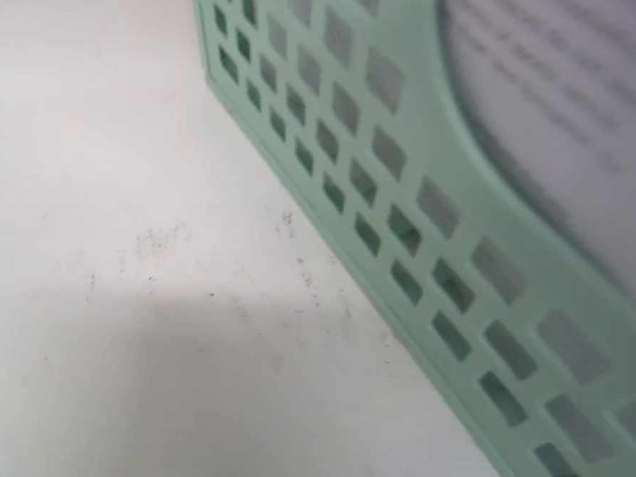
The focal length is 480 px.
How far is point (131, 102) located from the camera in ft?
0.838

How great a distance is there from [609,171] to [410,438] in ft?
0.357

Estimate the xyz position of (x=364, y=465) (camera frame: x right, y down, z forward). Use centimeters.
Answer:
(1.3, 7.1, 17.2)

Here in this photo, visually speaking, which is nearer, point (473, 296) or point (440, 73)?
point (440, 73)

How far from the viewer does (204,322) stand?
0.194 m

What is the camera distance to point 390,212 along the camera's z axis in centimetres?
16.2

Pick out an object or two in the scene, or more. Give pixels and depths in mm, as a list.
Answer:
- file rack [344, 127]: 160 mm

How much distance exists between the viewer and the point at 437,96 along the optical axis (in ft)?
0.398

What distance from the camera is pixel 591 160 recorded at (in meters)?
0.101

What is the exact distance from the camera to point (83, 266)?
204 mm

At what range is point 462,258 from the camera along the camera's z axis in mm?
141

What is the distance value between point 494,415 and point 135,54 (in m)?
0.250

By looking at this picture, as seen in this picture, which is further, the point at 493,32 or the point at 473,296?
the point at 473,296

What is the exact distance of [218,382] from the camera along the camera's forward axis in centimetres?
18.2

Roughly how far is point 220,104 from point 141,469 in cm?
17.2

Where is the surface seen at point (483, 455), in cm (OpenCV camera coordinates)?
(4.9, 6.5, 17.7)

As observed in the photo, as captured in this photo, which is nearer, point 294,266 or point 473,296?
point 473,296
